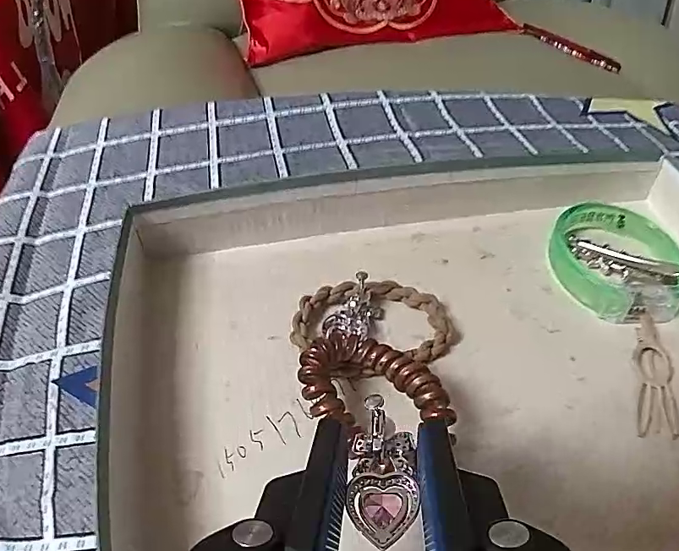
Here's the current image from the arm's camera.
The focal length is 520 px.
- the spot at (24, 280) distance from viewpoint (centimetres): 24
- viewer distance to the spot at (229, 423) (centimetres): 18
- the spot at (240, 340) distance to camera (centimetres): 20
- camera depth of the spot at (232, 451) (centimetres): 17
- Distance (the spot at (610, 389), the spot at (24, 280)) (centimetres): 28
- depth reading for the spot at (610, 389) (centimetres): 18
